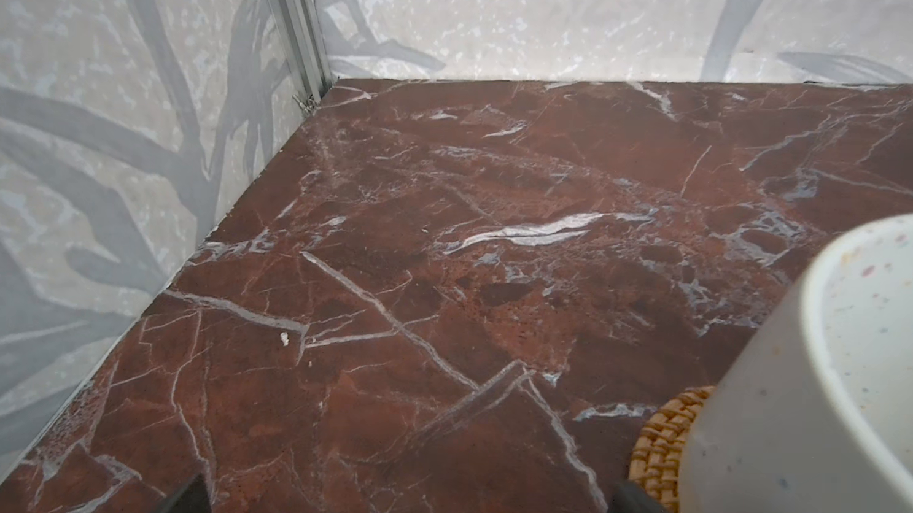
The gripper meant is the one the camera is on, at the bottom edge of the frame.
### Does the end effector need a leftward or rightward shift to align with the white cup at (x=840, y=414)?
right

